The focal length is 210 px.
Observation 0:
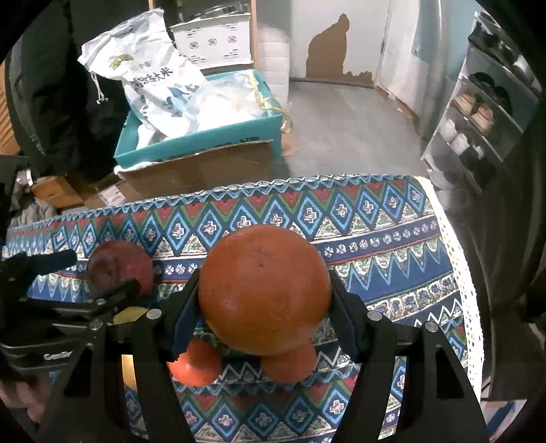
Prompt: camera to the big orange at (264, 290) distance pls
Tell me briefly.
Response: The depth of the big orange at (264, 290) is 2.9 inches.

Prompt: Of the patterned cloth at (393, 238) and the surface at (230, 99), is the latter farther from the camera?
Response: Yes

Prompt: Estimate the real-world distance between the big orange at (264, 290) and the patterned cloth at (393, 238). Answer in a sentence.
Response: The segment joining the big orange at (264, 290) and the patterned cloth at (393, 238) has a length of 7.9 inches.

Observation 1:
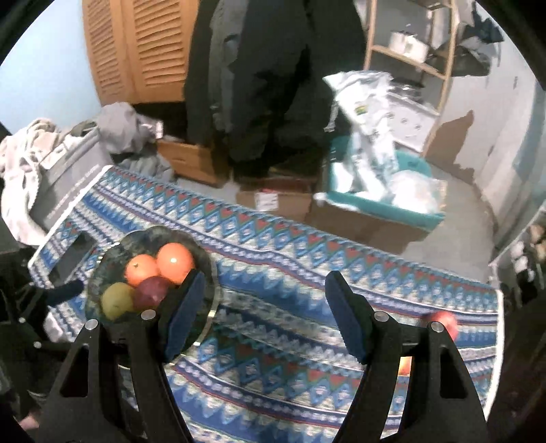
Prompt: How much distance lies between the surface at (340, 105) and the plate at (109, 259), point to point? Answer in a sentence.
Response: The distance separating the surface at (340, 105) and the plate at (109, 259) is roughly 22.7 inches.

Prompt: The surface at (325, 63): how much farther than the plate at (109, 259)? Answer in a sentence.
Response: Along the depth axis, the surface at (325, 63) lies beyond the plate at (109, 259) by 3.9 inches.

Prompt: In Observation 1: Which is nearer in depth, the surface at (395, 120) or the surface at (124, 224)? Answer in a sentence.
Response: The surface at (395, 120) and the surface at (124, 224) differ in depth, and the closer of them is the surface at (124, 224).

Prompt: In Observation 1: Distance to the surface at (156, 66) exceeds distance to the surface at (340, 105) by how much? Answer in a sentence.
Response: The difference in camera distance, the surface at (156, 66) minus the surface at (340, 105), is 6.0 inches.

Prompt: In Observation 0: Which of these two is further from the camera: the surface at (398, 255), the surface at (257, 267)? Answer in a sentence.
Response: Of the surface at (398, 255) and the surface at (257, 267), the one with the larger depth is the surface at (398, 255).

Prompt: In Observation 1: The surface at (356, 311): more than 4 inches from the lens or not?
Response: No

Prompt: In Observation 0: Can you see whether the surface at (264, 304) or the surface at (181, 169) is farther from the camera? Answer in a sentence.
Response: Of the surface at (264, 304) and the surface at (181, 169), the camera is farther from the surface at (181, 169).

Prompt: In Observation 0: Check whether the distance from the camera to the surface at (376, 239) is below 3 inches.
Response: No

